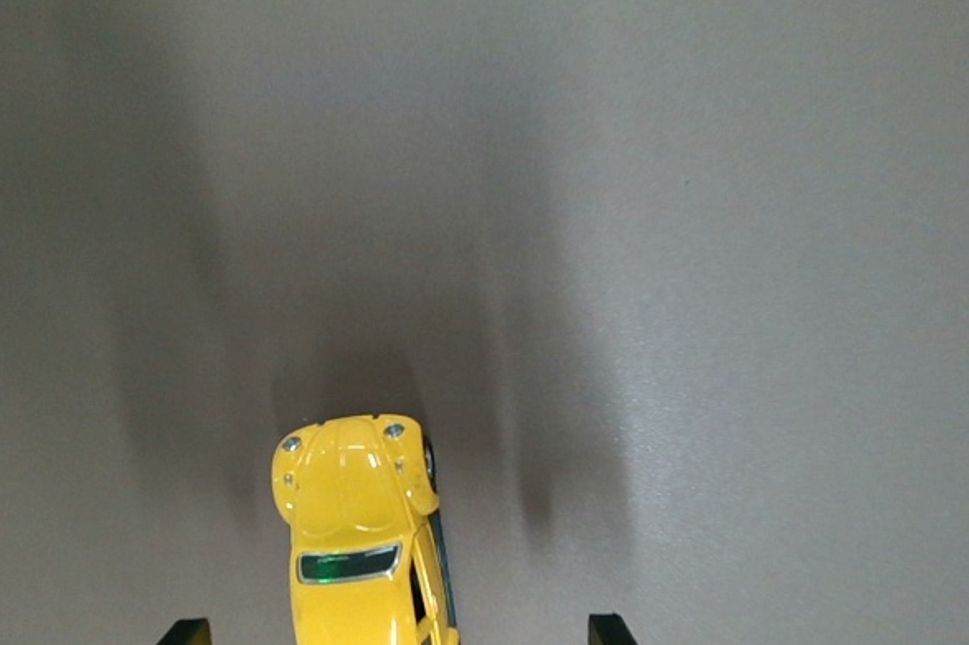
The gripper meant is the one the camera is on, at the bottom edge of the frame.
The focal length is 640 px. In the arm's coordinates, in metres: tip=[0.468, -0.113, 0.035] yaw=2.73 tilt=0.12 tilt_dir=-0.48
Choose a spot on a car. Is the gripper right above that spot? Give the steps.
Car: at (354, 479)
Where the gripper would land: (407, 610)
Offset right in the picture ≈ -0.017 m
Offset up in the picture ≈ 0.033 m
Picture right, in the arm's axes = (cos(yaw), sin(yaw)) = (cos(2.73), sin(2.73)) = (-0.916, 0.400)
Picture up, in the arm's axes = (-sin(yaw), cos(yaw)) = (-0.400, -0.916)
Move = offset right × picture right + offset up × picture up = -0.017 × (-0.916, 0.400) + 0.033 × (-0.400, -0.916) = (0.002, -0.037) m
Goal = tip + move = (0.468, -0.113) + (0.002, -0.037) = (0.470, -0.150) m
Length of the move = √(0.002² + (-0.037)²) = 0.037 m
Lined up (within 0.02 m)? 0.037 ≥ 0.02, so no
